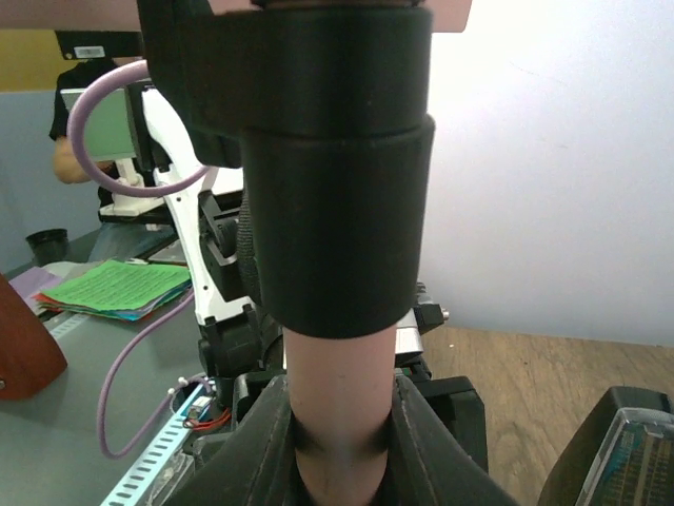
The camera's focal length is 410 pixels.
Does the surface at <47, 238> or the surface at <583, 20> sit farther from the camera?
The surface at <47, 238> lies farther out.
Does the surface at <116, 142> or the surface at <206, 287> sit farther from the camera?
The surface at <116, 142> lies farther out.
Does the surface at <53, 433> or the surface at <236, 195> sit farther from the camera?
The surface at <53, 433> lies farther out.
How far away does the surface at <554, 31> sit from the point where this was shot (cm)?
I'd estimate 56.3 cm.
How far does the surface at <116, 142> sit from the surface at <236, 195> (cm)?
That's roughly 38.1 cm.
